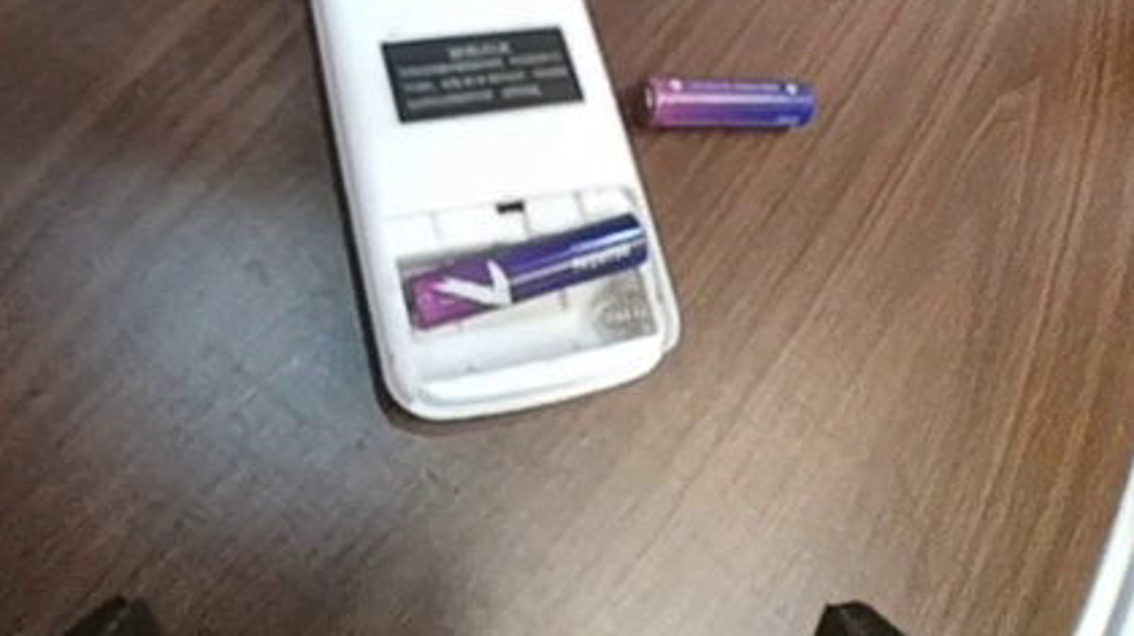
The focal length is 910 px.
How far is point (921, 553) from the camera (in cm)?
17.6
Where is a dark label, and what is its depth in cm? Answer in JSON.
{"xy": [483, 71], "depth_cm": 16.9}
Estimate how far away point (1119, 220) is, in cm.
23.5
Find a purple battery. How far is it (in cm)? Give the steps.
Position in the image: (474, 282)
Edges: (409, 303), (646, 235)
Apparent span = √((646 - 409)² + (303 - 235)²) = 247 px
Real span ≈ 4.5 cm
Depth = focal length · real span / apparent span = 910 · 4.5 / 247 = 16.6 cm
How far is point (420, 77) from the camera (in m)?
0.17
